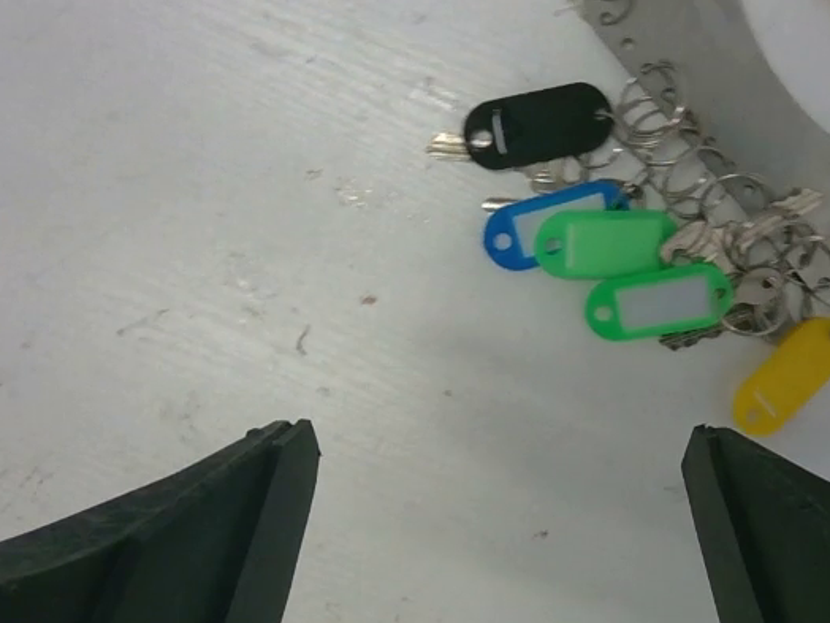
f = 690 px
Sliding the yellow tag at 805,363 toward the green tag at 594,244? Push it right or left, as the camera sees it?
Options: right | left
left
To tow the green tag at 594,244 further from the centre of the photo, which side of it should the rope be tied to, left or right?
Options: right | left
right
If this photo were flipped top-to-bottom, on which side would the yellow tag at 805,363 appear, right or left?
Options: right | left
right
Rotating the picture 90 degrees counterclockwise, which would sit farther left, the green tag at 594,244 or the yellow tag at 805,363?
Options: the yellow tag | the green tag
the green tag
